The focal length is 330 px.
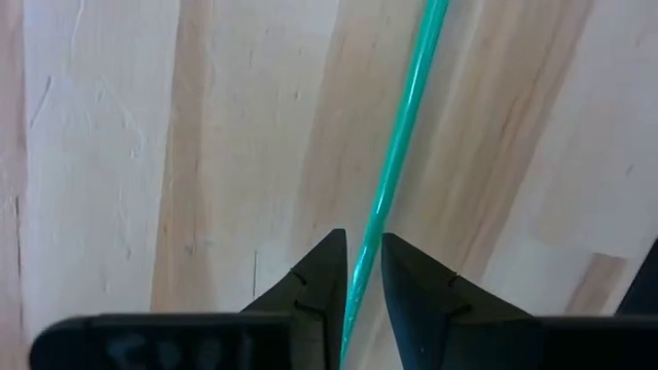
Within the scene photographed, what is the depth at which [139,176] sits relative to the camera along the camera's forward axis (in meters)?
0.113

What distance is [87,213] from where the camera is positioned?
11.6cm

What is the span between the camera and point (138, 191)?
0.115 meters

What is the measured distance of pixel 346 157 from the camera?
0.377 ft

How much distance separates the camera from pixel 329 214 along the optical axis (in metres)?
0.121

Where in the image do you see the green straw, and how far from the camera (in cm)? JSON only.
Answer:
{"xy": [396, 170], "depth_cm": 11.6}

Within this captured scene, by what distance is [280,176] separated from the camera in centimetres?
11.6

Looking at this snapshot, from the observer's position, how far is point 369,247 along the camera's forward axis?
0.125 meters

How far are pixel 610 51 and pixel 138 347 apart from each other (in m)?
0.148

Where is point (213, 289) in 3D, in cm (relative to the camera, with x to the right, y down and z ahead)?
(-4.6, 3.9, 12.8)

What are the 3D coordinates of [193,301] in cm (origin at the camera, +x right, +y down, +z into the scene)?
(-5.4, 4.4, 12.9)

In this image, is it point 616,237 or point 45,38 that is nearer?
point 45,38

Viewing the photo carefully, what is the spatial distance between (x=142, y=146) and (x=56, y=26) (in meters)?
0.041

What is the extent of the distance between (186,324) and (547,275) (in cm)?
14.4

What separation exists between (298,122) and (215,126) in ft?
0.090

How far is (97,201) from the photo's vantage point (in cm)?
11.5

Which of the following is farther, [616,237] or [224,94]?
[616,237]
